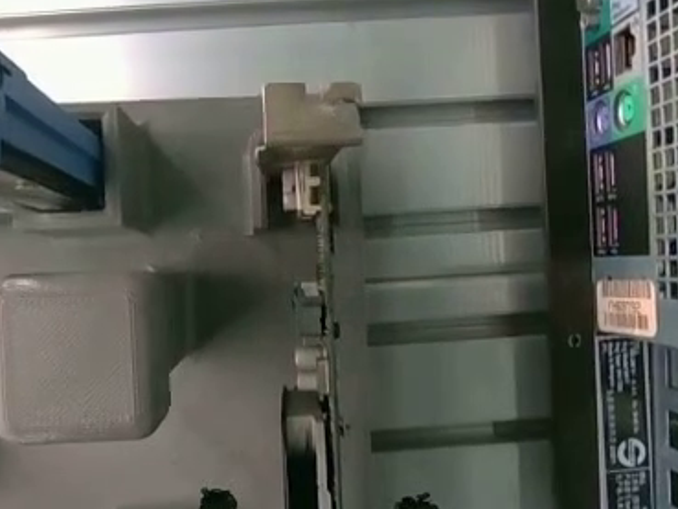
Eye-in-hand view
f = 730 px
Give me the range from the camera to the spot at pixel (517, 350).
[A] 10.8 in
[B] 5.2 in
[C] 2.5 in
A
How far off is the gpu at (315, 491) from whoever took this picture?
[A] 15.0 in
[B] 10.4 in
[C] 7.2 in
[D] 21.7 in
C
From the camera, how far is the spot at pixel (190, 98)?
[A] 10.2 in
[B] 4.8 in
A
What depth does the camera see the spot at pixel (57, 89) at?
[A] 20.3 in
[B] 7.3 in
[C] 14.4 in
[D] 10.2 in
D
Not the pixel distance, the real one: how far is the gpu at (315, 491) from the spot at pixel (57, 89)?
[A] 13.8 in
[B] 6.8 in
[C] 57.0 in
[D] 28.1 in
B
Could you estimate how far the spot at pixel (169, 429) is from the camera?
[A] 10.1 in
[B] 4.7 in
A
Is the spot at pixel (443, 133) in excess of 5 in from the lens?
[A] No
[B] Yes
B
Between the spot at pixel (169, 429) and the spot at pixel (394, 192), what's the distance?
[A] 4.7 in
[B] 9.2 in
[C] 2.4 in
A
